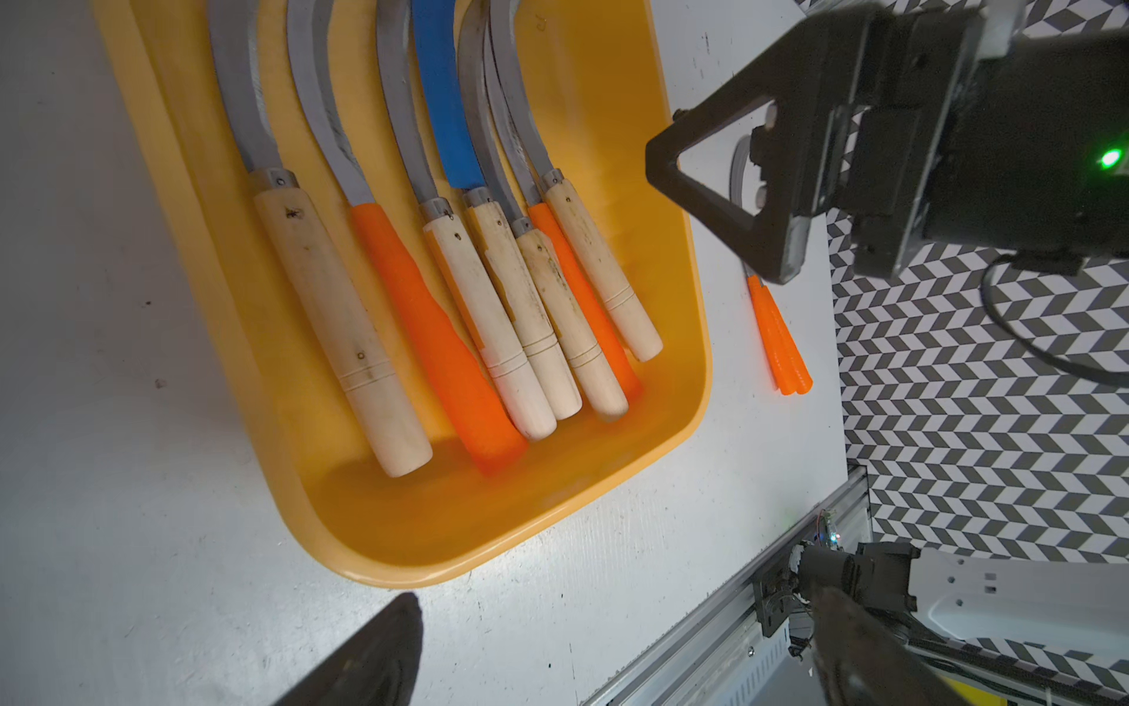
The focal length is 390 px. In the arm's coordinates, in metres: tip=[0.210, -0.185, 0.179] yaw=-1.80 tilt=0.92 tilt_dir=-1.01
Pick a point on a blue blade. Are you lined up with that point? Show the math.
Blue blade: pixel (437, 69)
Where the gripper would land if it went straight down: (396, 505)
Offset right in the image ≈ 0.004 m
Offset up in the image ≈ 0.224 m
Image right, in the arm's axes = (cos(yaw), sin(yaw)) = (cos(-1.80), sin(-1.80)) = (-0.227, -0.974)
Image up, in the arm's axes = (-sin(yaw), cos(yaw)) = (0.974, -0.227)
Move = offset right * image right + offset up * image up = 0.004 * (-0.227, -0.974) + 0.224 * (0.974, -0.227) = (0.217, -0.055) m
Goal = tip + move = (0.210, -0.185) + (0.217, -0.055) = (0.427, -0.240) m
Distance to move = sqrt(0.217^2 + (-0.055)^2) = 0.224 m
Lined up (within 0.02 m)? 0.224 >= 0.02, so no
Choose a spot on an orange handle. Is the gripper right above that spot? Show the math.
Orange handle: pixel (495, 445)
Where the gripper would land if it went straight down: (396, 505)
Offset right in the image ≈ 0.048 m
Offset up in the image ≈ 0.028 m
Image right, in the arm's axes = (cos(yaw), sin(yaw)) = (cos(-1.80), sin(-1.80)) = (-0.227, -0.974)
Image up, in the arm's axes = (-sin(yaw), cos(yaw)) = (0.974, -0.227)
Move = offset right * image right + offset up * image up = 0.048 * (-0.227, -0.974) + 0.028 * (0.974, -0.227) = (0.016, -0.053) m
Goal = tip + move = (0.210, -0.185) + (0.016, -0.053) = (0.226, -0.238) m
Distance to move = sqrt(0.016^2 + (-0.053)^2) = 0.055 m
Lined up (within 0.02 m)? 0.055 >= 0.02, so no
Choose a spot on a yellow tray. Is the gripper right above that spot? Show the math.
Yellow tray: pixel (578, 60)
Where the gripper would land if it went straight down: (396, 505)
Offset right in the image ≈ 0.097 m
Offset up in the image ≈ 0.277 m
Image right, in the arm's axes = (cos(yaw), sin(yaw)) = (cos(-1.80), sin(-1.80)) = (-0.227, -0.974)
Image up, in the arm's axes = (-sin(yaw), cos(yaw)) = (0.974, -0.227)
Move = offset right * image right + offset up * image up = 0.097 * (-0.227, -0.974) + 0.277 * (0.974, -0.227) = (0.248, -0.157) m
Goal = tip + move = (0.210, -0.185) + (0.248, -0.157) = (0.458, -0.342) m
Distance to move = sqrt(0.248^2 + (-0.157)^2) = 0.294 m
Lined up (within 0.02 m)? 0.294 >= 0.02, so no
